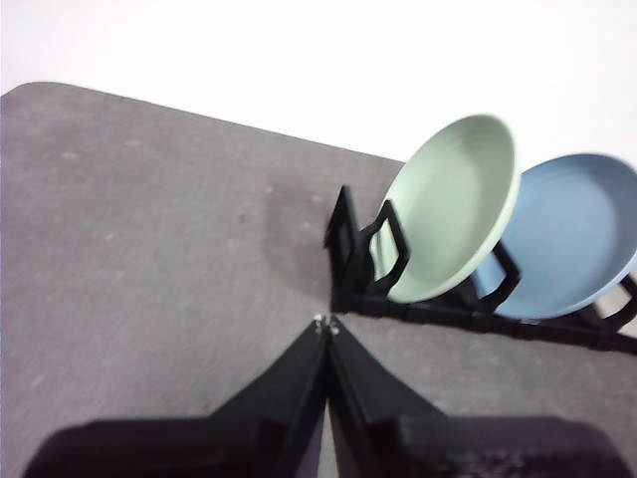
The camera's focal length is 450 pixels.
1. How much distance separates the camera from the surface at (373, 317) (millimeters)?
Around 451 mm.
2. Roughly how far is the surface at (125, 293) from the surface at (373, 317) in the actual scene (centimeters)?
Around 23.0 cm.
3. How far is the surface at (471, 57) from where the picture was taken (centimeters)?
Around 72.6 cm.
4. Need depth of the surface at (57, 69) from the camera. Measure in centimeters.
Around 68.5 cm.
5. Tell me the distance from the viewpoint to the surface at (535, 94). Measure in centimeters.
Around 76.3 cm.
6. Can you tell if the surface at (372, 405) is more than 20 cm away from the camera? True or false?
False.
